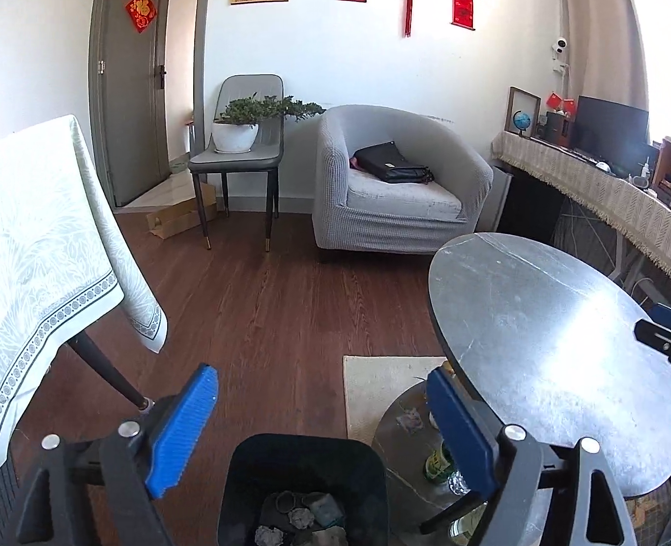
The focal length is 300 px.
estimated 3D distance, the low round shelf at [401, 458] to the dark green trash bin at [244, 493]: 30.7 cm
camera depth of the low round shelf at [401, 458]: 50.5 cm
point-to-point distance the spot at [477, 483]–the grey armchair at [396, 187]: 119.0 cm
distance from camera to the crumpled scrap at [411, 421]: 58.0 cm
straight-line distance the marble table at [543, 330] to the spot at [371, 156]: 124.7 cm
nearer item, the marble table at [543, 330] vs the grey armchair at [396, 187]: the marble table
the spot at [469, 502] or the spot at [357, 27] nearer camera: the spot at [469, 502]
distance from camera to the dark green trash bin at [244, 493]: 38.5 cm
